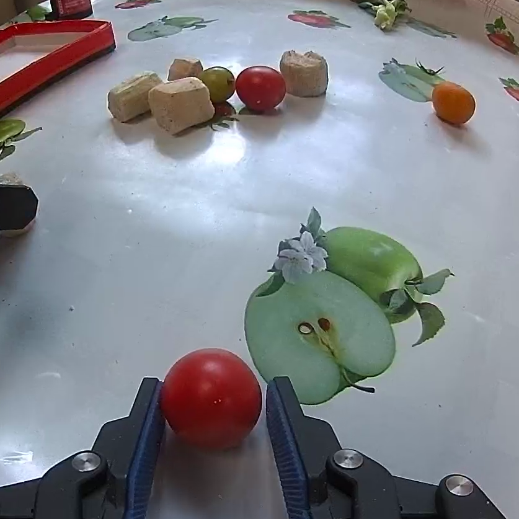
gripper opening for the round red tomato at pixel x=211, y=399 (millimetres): 30
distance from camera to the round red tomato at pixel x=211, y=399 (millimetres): 101
